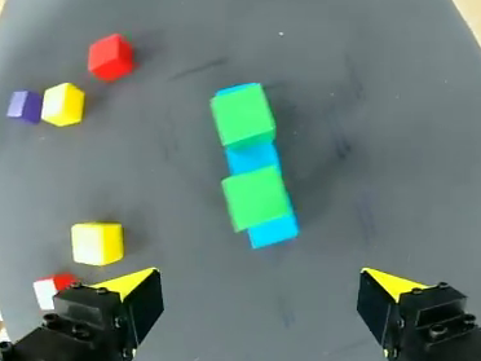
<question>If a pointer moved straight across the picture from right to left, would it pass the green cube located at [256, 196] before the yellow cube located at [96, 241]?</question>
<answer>Yes.</answer>
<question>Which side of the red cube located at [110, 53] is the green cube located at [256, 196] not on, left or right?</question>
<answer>Left.</answer>
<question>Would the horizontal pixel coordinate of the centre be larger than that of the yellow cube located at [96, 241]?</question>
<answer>Yes.</answer>
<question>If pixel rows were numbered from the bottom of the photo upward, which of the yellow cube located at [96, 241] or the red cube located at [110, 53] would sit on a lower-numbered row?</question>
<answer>The yellow cube.</answer>
